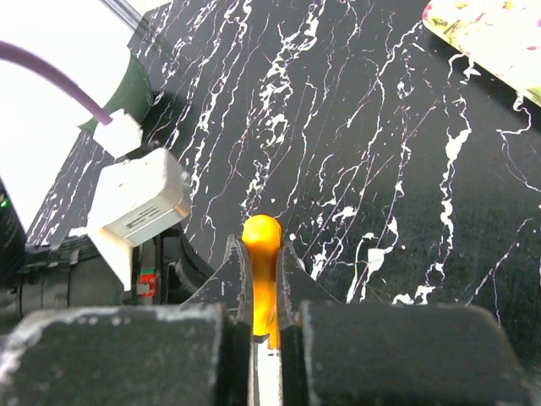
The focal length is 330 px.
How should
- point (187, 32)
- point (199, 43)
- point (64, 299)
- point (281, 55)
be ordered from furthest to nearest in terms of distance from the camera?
point (187, 32)
point (199, 43)
point (281, 55)
point (64, 299)

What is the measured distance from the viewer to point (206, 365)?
33mm

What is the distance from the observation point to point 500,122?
246 millimetres

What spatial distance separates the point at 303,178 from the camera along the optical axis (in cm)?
32.7

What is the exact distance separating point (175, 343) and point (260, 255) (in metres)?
0.094

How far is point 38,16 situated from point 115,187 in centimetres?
71.7

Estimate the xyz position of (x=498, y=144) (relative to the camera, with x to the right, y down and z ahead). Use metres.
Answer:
(0.165, -0.046, 0.241)

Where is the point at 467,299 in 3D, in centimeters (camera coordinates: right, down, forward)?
(12.7, 6.0, 21.5)

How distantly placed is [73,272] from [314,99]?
0.280 m

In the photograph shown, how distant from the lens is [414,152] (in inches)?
10.78

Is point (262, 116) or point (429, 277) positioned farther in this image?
point (262, 116)

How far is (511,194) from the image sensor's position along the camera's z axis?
224mm

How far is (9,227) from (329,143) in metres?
0.258

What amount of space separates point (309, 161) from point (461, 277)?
0.169m

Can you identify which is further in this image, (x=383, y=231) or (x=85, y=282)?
(x=383, y=231)

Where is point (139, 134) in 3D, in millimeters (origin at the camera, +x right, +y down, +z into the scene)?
(-76, -41, 187)

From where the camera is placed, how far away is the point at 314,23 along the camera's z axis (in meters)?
0.414

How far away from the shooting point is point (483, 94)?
0.858 ft

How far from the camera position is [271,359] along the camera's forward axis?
25.4 centimetres

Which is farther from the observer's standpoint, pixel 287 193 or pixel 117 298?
pixel 287 193

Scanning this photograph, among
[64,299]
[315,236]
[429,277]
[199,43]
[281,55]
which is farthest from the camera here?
[199,43]

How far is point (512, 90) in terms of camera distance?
251mm

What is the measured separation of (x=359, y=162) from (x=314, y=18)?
23.4 cm
